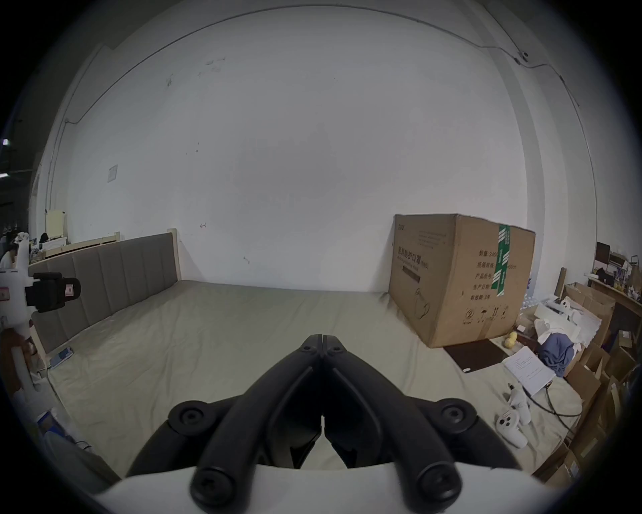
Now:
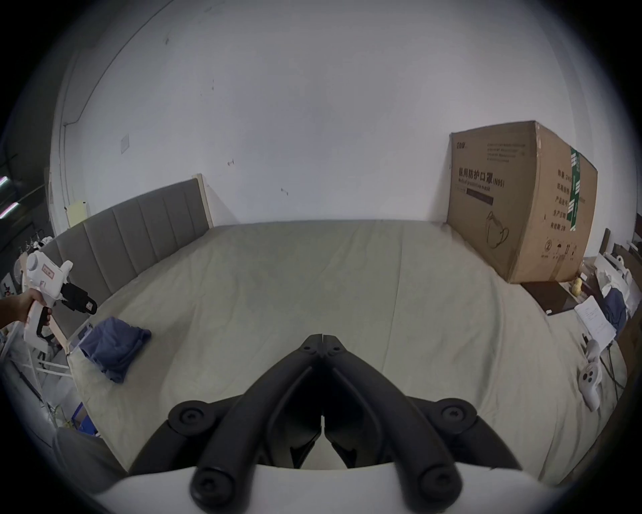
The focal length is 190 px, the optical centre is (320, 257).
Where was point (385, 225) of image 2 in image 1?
[329, 296]
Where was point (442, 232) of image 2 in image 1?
[379, 302]
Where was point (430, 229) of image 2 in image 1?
[370, 300]
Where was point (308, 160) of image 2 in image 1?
[269, 235]
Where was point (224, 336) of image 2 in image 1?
[191, 380]
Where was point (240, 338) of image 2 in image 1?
[203, 383]
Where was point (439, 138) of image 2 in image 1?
[384, 219]
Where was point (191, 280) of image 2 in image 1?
[162, 331]
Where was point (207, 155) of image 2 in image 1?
[184, 212]
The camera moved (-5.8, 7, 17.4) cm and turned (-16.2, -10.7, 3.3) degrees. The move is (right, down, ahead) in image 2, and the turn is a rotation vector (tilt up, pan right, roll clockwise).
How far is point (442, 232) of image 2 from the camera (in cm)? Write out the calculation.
Match in image 1: (379, 302)
Lens distortion: too large to triangulate
Estimated depth ≈ 77.8 cm
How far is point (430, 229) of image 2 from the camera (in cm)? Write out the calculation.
Match in image 1: (370, 300)
Lens distortion: too large to triangulate
Estimated depth ≈ 81.4 cm
